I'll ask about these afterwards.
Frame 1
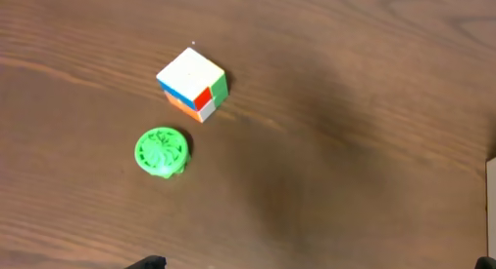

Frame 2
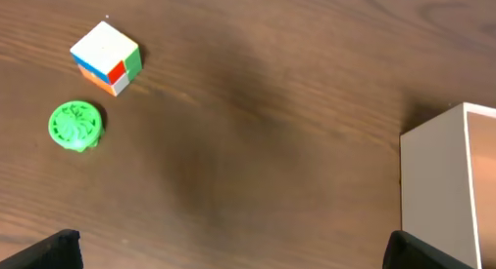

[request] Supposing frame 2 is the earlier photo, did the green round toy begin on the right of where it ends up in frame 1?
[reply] no
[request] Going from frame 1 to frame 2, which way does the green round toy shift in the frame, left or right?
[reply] left
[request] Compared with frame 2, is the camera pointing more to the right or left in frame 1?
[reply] left
